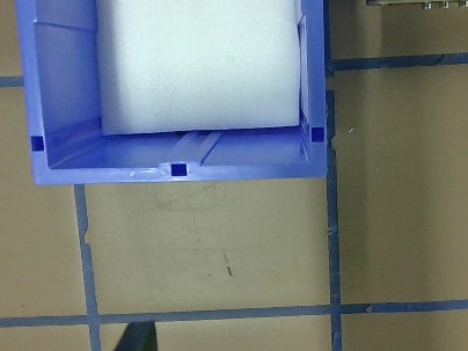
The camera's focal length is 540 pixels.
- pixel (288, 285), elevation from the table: 0.0 centimetres
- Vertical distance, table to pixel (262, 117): 3.7 centimetres
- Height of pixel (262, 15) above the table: 3.4 centimetres
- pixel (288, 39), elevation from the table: 3.4 centimetres
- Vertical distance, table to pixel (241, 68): 3.5 centimetres
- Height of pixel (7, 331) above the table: 0.0 centimetres
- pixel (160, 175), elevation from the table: 14.1 centimetres
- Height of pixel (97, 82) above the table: 4.0 centimetres
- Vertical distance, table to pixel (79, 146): 8.8 centimetres
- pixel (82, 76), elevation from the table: 6.8 centimetres
